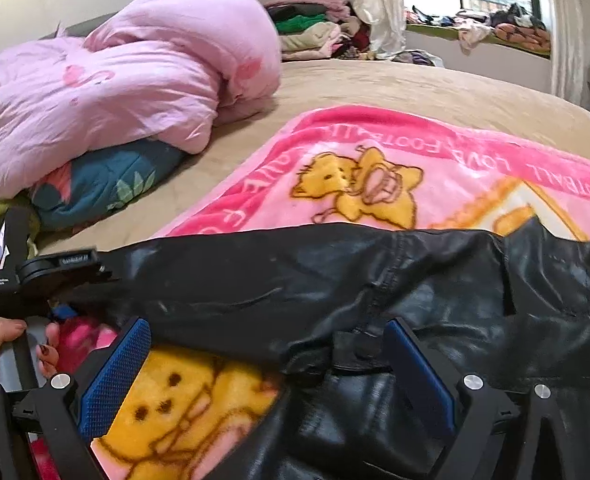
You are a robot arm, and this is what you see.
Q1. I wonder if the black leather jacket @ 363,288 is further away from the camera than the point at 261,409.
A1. yes

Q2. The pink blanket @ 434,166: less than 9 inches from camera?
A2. no

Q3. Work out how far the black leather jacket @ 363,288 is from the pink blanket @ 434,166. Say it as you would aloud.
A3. twelve inches

